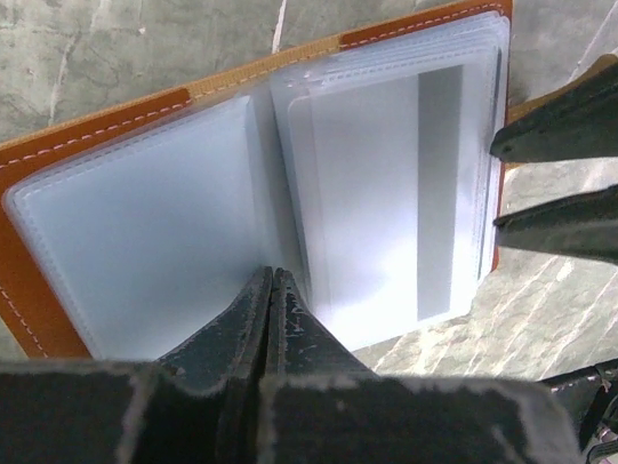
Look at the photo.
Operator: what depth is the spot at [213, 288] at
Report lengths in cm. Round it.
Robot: 13cm
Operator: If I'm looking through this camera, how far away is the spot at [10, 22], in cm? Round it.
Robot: 10cm
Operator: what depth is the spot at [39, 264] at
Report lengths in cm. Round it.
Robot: 11cm
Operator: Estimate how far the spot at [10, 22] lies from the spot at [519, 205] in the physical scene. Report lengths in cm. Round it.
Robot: 18cm
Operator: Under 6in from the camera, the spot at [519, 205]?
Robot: no
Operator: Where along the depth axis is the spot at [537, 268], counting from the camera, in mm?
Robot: 229mm
